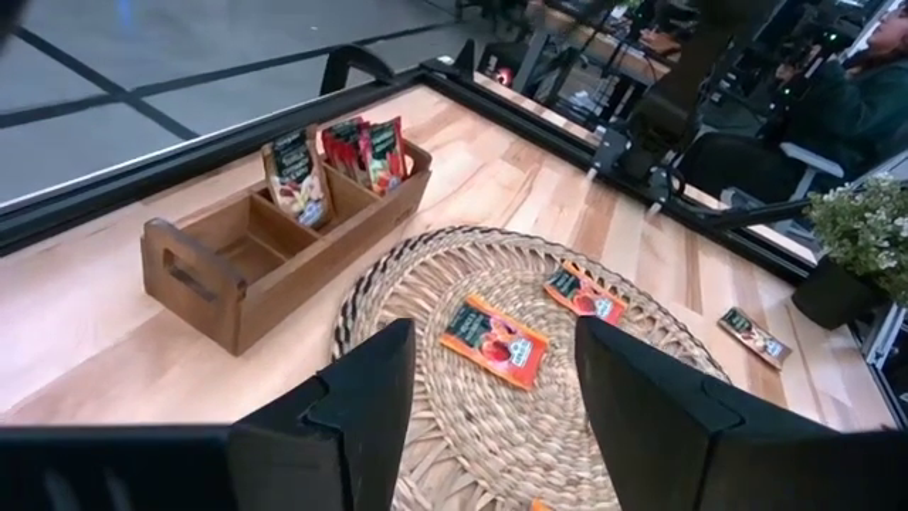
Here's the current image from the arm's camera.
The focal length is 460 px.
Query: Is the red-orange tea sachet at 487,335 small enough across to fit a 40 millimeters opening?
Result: No
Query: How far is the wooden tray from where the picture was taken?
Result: 251 millimeters or so.
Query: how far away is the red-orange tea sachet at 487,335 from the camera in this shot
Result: 361 millimeters from the camera.
